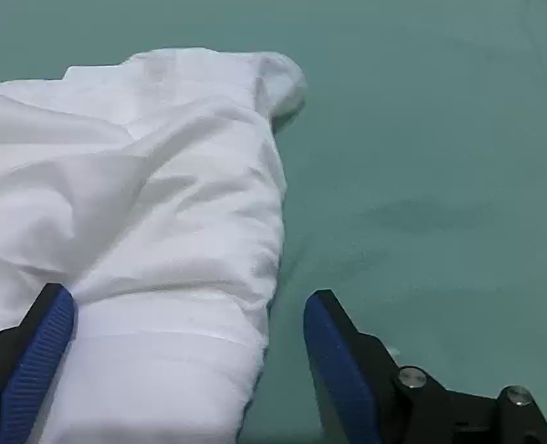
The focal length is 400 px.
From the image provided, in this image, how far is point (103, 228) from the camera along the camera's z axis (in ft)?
0.395

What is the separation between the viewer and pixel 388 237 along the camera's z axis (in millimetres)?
154

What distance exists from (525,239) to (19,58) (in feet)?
1.037

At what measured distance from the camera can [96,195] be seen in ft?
0.392

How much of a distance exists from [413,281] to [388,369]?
0.217 feet

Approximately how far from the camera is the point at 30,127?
0.136 m

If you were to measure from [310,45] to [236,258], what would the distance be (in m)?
0.153

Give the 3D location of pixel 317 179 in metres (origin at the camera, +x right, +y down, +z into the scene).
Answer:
(0.019, -0.018, 0.168)

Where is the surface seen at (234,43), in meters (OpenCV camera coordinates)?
(-0.019, -0.104, 0.217)

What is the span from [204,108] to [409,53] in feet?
0.475

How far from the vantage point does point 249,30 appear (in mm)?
223

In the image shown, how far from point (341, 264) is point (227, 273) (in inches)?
2.05

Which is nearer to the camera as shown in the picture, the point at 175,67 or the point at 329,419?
the point at 329,419

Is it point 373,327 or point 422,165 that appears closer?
point 373,327

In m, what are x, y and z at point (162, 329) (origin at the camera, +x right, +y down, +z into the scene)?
(-0.030, 0.030, 0.106)

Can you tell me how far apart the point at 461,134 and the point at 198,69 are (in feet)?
0.430

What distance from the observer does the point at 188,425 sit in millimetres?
90

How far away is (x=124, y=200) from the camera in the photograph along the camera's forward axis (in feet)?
0.405

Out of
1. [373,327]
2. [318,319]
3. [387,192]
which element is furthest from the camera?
[387,192]

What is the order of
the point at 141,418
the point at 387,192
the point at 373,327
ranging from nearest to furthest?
the point at 141,418 → the point at 373,327 → the point at 387,192

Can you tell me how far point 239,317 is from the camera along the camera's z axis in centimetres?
11.2

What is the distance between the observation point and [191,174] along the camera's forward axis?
0.423ft
